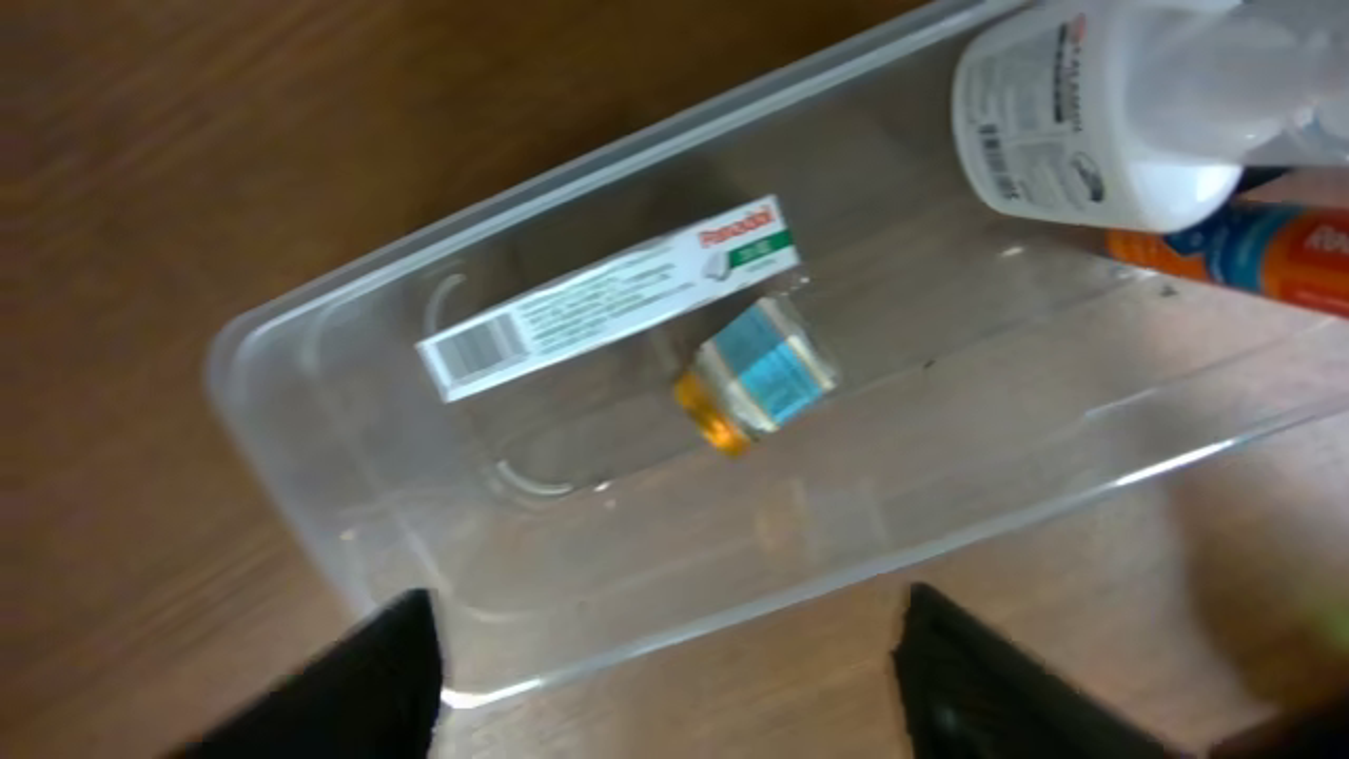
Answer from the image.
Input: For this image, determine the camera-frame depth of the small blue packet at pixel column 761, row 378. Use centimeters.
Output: 23.5 cm.
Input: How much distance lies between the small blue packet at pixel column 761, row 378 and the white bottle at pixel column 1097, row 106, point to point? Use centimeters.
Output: Looks like 12.1 cm.
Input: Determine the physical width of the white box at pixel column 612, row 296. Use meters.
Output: Close to 0.024 m.
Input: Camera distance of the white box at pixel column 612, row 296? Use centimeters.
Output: About 21.3 cm from the camera.
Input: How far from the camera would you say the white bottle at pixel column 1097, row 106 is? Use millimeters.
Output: 157 mm.
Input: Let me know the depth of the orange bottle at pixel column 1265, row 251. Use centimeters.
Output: Depth: 19.0 cm.
